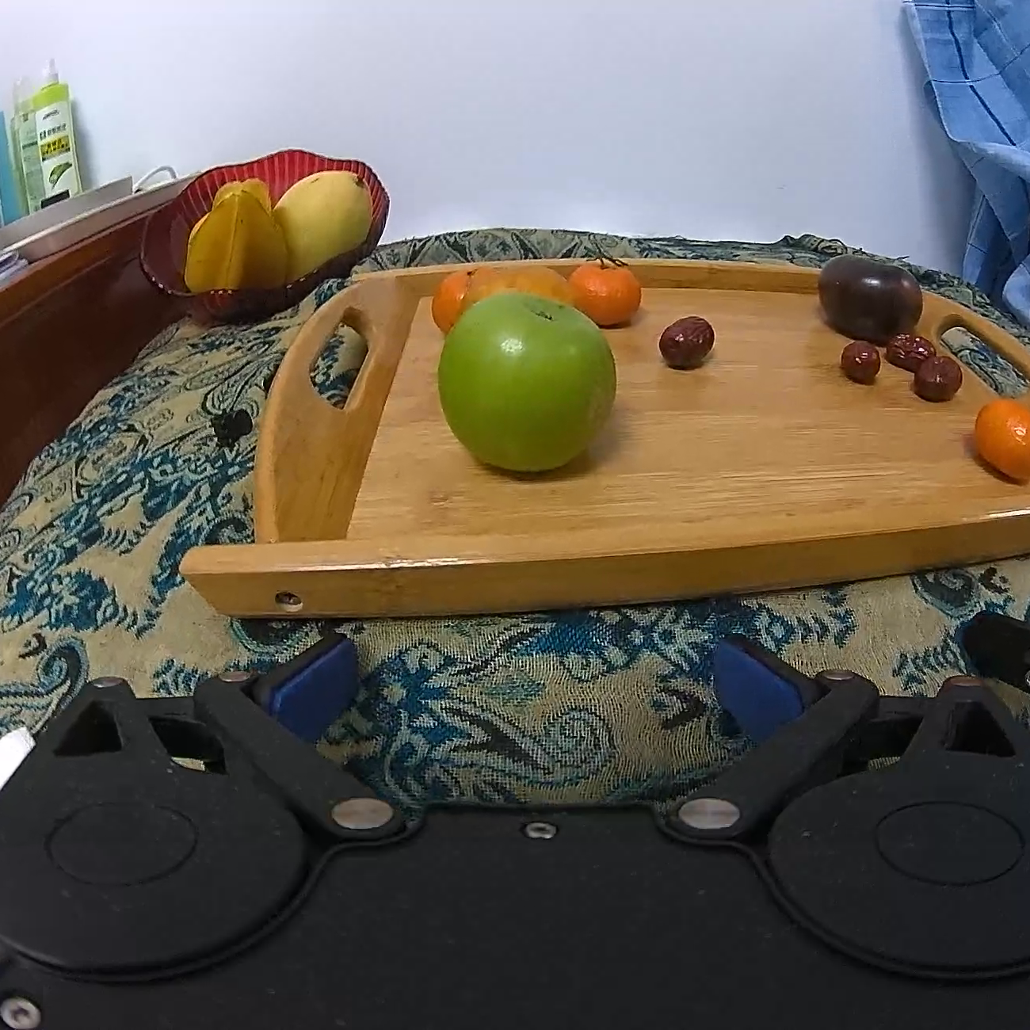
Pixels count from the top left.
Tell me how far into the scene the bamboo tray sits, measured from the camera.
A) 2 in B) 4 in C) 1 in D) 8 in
D) 8 in
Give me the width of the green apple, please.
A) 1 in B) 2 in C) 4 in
B) 2 in
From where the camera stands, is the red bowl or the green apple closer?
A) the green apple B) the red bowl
A) the green apple
